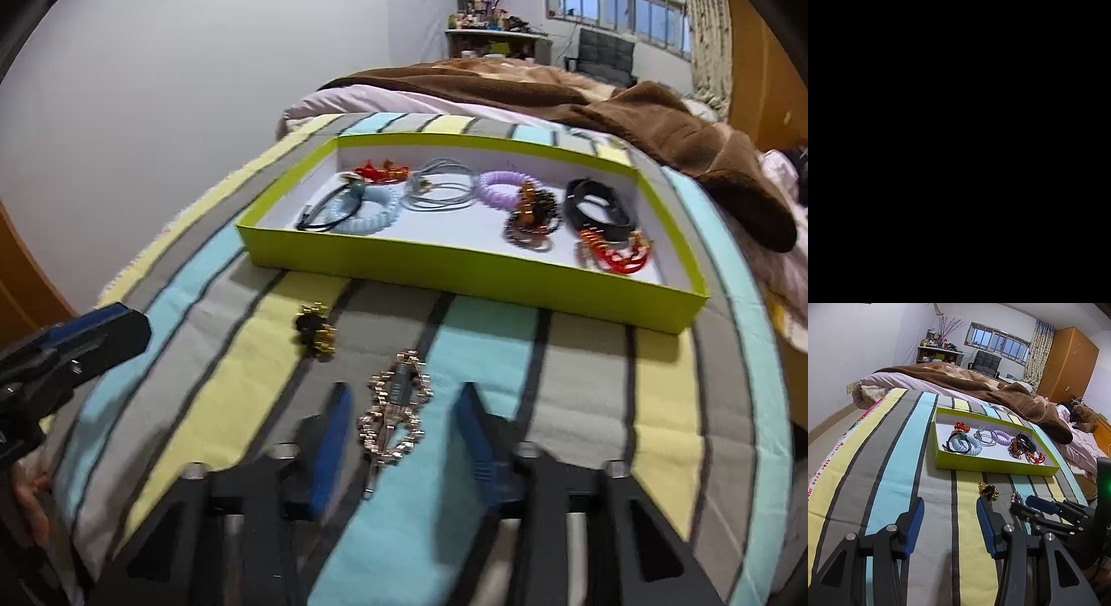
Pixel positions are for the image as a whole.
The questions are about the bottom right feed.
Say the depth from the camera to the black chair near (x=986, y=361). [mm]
2151 mm
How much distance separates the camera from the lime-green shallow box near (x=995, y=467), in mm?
227 mm
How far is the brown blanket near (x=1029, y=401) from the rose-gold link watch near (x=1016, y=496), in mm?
720 mm
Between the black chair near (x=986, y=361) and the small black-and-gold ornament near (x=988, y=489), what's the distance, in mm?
2640 mm
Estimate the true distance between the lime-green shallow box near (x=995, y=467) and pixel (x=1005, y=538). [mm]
162 mm
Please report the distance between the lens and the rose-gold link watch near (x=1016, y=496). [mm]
210 mm
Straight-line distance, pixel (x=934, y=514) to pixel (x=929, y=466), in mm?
77 mm
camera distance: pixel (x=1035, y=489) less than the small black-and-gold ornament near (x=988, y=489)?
no
